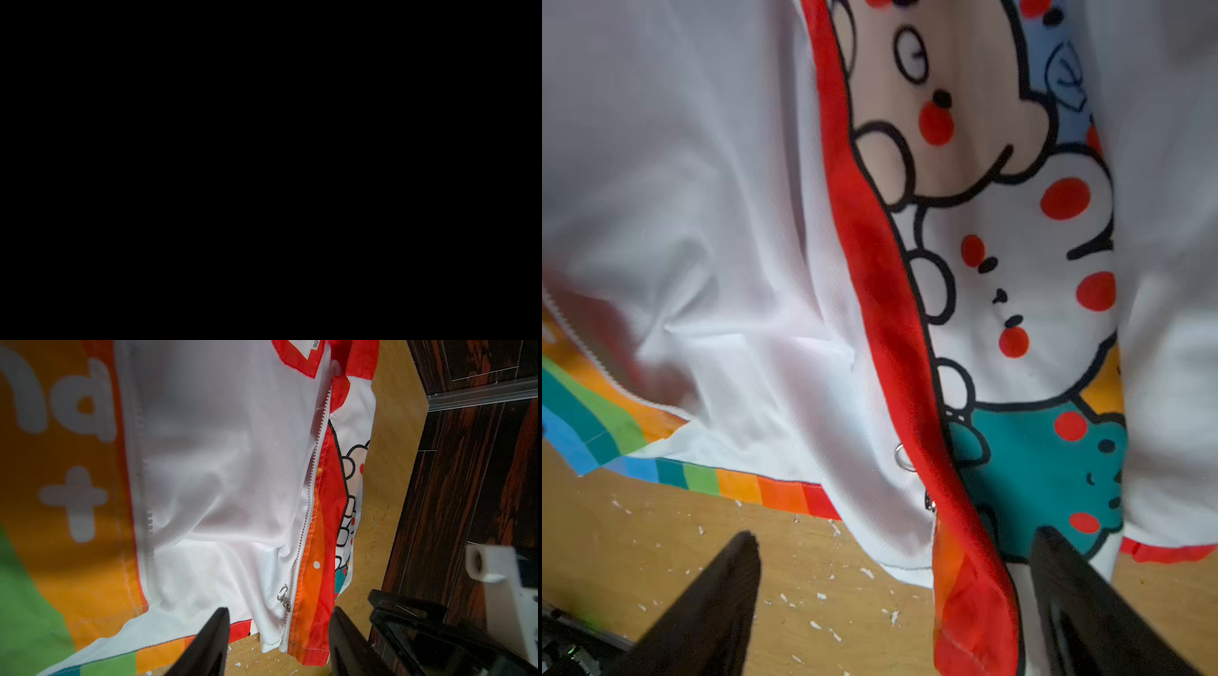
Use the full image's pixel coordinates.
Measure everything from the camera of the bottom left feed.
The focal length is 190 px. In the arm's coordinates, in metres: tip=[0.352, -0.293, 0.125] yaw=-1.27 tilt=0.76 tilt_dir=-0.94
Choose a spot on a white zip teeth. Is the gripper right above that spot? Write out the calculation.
White zip teeth: pixel (312, 479)
Spot straight below the gripper: (198, 552)
Offset right in the picture ≈ 0.129 m
Offset up in the picture ≈ 0.053 m
Picture right, in the arm's axes = (cos(yaw), sin(yaw)) = (cos(-1.27), sin(-1.27)) = (0.296, -0.955)
Picture up, in the arm's axes = (-sin(yaw), cos(yaw)) = (0.955, 0.296)
Move = offset right × picture right + offset up × picture up = 0.129 × (0.296, -0.955) + 0.053 × (0.955, 0.296) = (0.089, -0.108) m
Goal = tip + move = (0.352, -0.293) + (0.089, -0.108) = (0.441, -0.401) m
Distance to move = √(0.089² + (-0.108)²) = 0.140 m
Lined up (within 0.02 m)? 0.140 ≥ 0.02, so no
